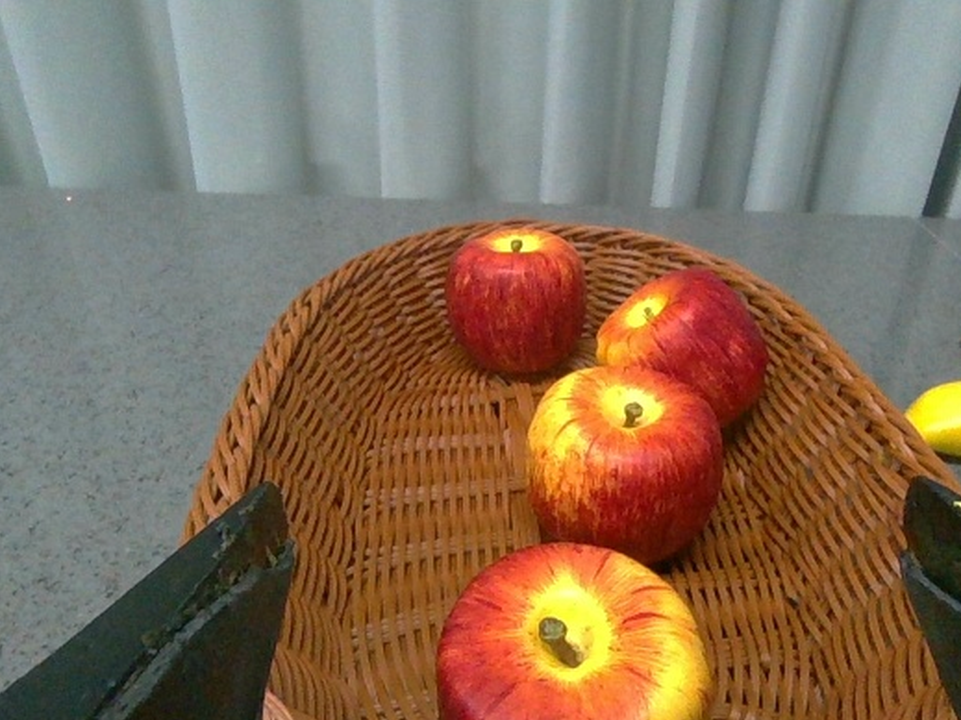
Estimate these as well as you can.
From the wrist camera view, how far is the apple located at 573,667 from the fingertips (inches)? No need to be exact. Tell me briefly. My estimate: 4 in.
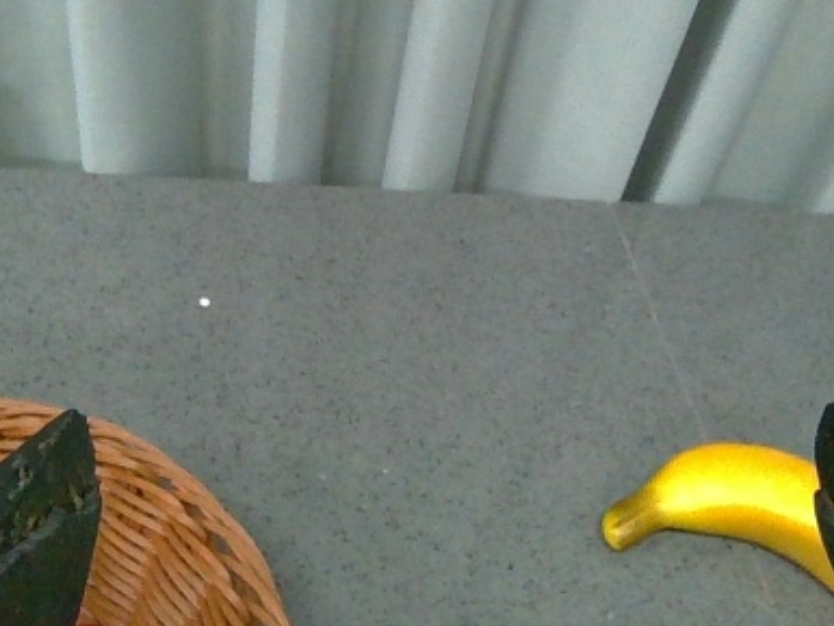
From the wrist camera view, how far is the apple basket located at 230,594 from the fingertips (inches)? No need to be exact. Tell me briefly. My estimate: 7 in.
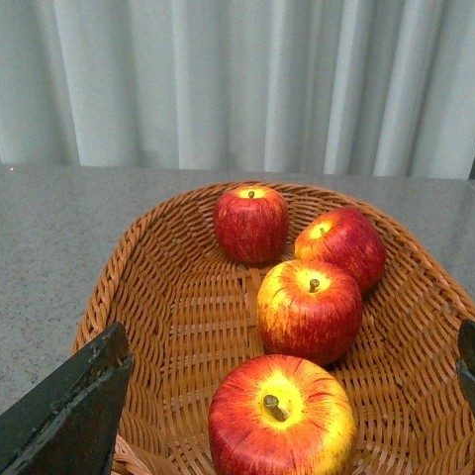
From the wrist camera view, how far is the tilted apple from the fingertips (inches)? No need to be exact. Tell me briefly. My estimate: 8 in.
